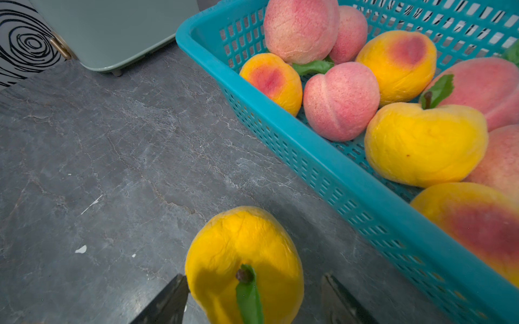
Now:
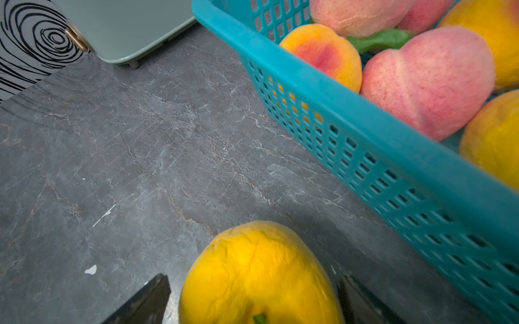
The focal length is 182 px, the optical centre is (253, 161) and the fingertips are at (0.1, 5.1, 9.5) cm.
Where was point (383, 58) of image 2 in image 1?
[314, 80]
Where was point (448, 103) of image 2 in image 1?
[350, 111]
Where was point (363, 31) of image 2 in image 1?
[302, 60]
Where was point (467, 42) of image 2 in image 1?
[360, 73]
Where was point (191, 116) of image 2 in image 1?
[172, 120]
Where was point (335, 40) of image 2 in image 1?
[281, 66]
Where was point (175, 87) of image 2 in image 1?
[157, 94]
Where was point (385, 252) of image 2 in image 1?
[319, 217]
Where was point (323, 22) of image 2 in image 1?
[274, 52]
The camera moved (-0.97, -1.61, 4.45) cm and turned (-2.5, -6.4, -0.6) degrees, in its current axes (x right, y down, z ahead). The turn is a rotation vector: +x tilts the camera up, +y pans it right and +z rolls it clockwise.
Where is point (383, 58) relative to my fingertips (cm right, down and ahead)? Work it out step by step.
Match in image 1: (314, 80)
Lens distortion: small
Corrected for the turn = (314, 80) rotated by (2.5, 6.4, 0.6) degrees = (340, 67)
Shift in x = 340 - 383 = -43 px
Pixels from centre = 340 - 253 = 87 px
Depth = (focal length * move right - pixels from centre * move ahead) / shift = (182 * (-0.97) - 87 * 4.45) / (-43) = (-176.54 - 387.15) / (-43) = -563.69 / (-43) = 13.1 cm
Right of the camera ~ 9.4 cm
Down from the camera ~ -7.0 cm
Offset = (right, down, depth) - fingertips = (9.4, -7.0, 13.1) - (0.1, 5.1, 9.5) = (9.3, -12.1, 3.6) cm
Would the fingertips close on that exact spot? no
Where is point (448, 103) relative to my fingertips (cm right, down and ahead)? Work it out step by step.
Match in image 1: (350, 111)
Lens distortion: small
Corrected for the turn = (350, 111) rotated by (2.5, 6.4, 0.6) degrees = (380, 100)
Shift in x = 380 - 448 = -68 px
Pixels from centre = 380 - 253 = 127 px
Depth = (focal length * move right - pixels from centre * move ahead) / shift = (182 * (-0.97) - 127 * 4.45) / (-68) = (-176.54 - 565.15) / (-68) = -741.69 / (-68) = 10.9 cm
Right of the camera ~ 11.7 cm
Down from the camera ~ -3.3 cm
Offset = (right, down, depth) - fingertips = (11.7, -3.3, 10.9) - (0.1, 5.1, 9.5) = (11.6, -8.4, 1.4) cm
Would the fingertips close on that exact spot? no
